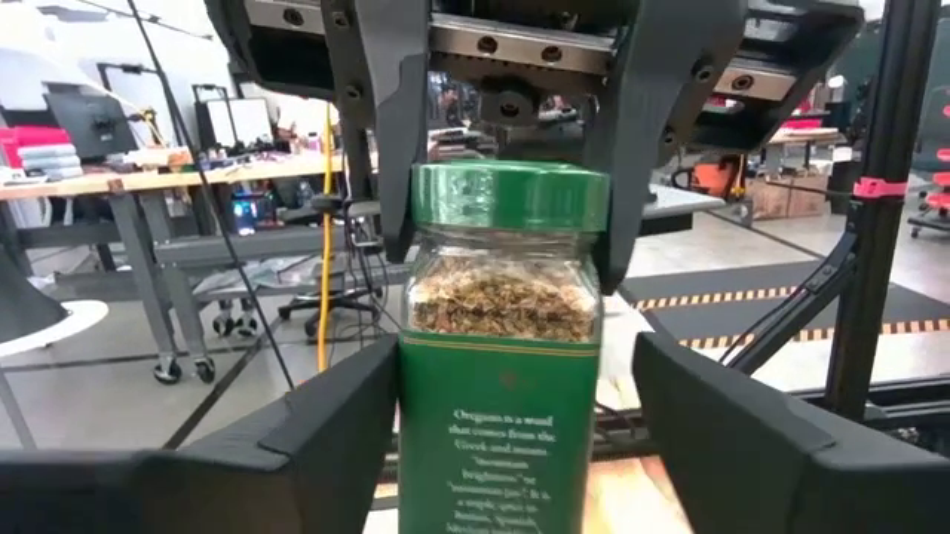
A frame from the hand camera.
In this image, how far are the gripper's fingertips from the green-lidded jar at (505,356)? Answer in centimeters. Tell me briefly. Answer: About 2 centimetres straight-line.
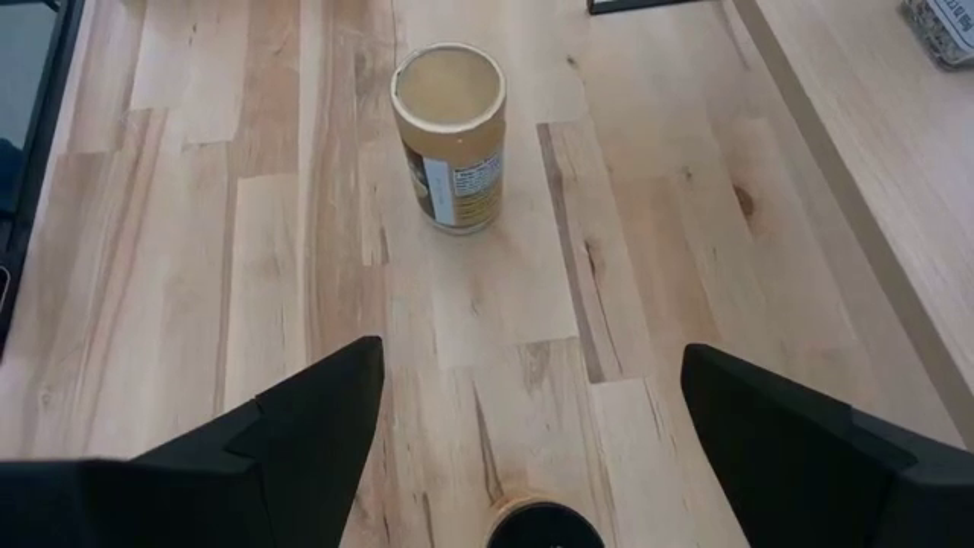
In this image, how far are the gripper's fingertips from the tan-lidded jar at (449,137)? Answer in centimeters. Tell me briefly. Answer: About 16 centimetres straight-line.
